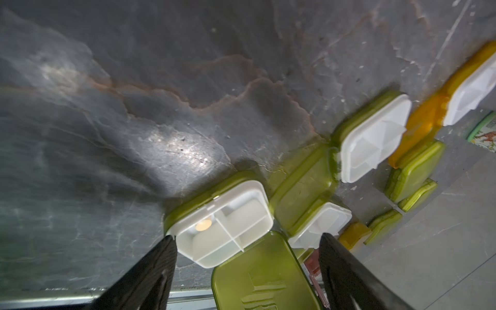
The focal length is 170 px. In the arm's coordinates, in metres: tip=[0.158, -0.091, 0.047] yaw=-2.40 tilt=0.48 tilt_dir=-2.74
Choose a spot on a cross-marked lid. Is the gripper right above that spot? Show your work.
Cross-marked lid: at (260, 280)
Where the gripper would land: (231, 211)
Offset right in the picture ≈ 0.011 m
Offset up in the picture ≈ -0.059 m
Picture right, in the arm's axes = (cos(yaw), sin(yaw)) = (cos(-2.40), sin(-2.40)) = (-0.737, -0.675)
Picture up, in the arm's axes = (-sin(yaw), cos(yaw)) = (0.675, -0.737)
Move = offset right × picture right + offset up × picture up = 0.011 × (-0.737, -0.675) + (-0.059) × (0.675, -0.737) = (-0.048, 0.036) m
Target = tip + move = (0.158, -0.091) + (-0.048, 0.036) = (0.110, -0.055) m
Distance to move = √((-0.048)² + 0.036²) = 0.060 m
Lined up (within 0.02 m)? 0.060 ≥ 0.02, so no
